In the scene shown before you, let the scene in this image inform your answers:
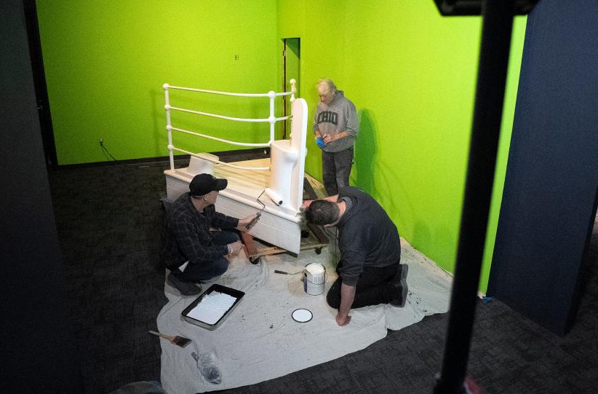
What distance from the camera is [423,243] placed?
380 cm

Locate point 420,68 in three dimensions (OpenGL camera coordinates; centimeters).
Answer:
(101, 106, -356)

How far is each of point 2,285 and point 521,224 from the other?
282cm

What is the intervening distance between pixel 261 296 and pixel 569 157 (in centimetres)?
221

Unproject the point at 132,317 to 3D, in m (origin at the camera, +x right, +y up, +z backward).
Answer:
(-1.12, -0.81, -3.02)

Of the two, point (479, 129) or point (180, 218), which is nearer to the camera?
point (479, 129)

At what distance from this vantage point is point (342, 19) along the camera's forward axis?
4.65m

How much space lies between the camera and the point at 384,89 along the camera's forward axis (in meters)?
4.09

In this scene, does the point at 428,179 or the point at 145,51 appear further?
the point at 145,51

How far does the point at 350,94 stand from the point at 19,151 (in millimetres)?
3673

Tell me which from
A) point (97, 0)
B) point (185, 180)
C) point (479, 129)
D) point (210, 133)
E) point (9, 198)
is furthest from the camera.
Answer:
point (210, 133)

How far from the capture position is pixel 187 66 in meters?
6.40

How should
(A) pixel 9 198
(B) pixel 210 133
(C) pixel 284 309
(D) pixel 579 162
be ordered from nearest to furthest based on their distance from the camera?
(A) pixel 9 198 → (D) pixel 579 162 → (C) pixel 284 309 → (B) pixel 210 133

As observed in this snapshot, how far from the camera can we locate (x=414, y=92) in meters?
3.67

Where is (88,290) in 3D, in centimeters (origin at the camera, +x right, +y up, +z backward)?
(-155, -69, -332)

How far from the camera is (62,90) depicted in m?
5.96

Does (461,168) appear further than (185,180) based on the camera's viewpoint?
No

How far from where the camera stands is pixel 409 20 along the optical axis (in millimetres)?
3636

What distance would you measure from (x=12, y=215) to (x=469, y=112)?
281 cm

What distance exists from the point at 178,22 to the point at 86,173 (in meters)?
2.44

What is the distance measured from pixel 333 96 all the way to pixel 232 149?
3.11 m

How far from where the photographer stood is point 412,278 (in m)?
3.45

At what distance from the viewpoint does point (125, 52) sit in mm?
6079
